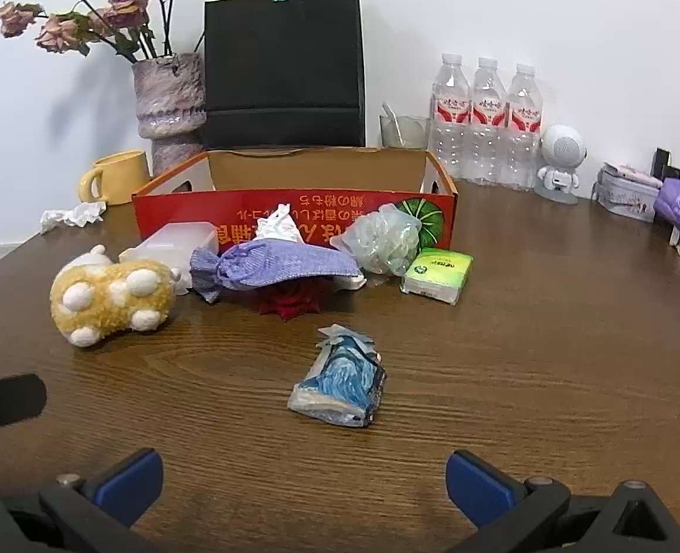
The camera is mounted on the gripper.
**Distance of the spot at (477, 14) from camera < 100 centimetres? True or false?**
true

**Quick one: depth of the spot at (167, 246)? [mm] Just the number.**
368

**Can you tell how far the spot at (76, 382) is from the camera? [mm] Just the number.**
268

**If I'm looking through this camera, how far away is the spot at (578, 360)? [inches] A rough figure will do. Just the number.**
12

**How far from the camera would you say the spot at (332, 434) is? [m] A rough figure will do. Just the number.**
0.23

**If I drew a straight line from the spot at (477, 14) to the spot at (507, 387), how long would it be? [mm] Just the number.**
670

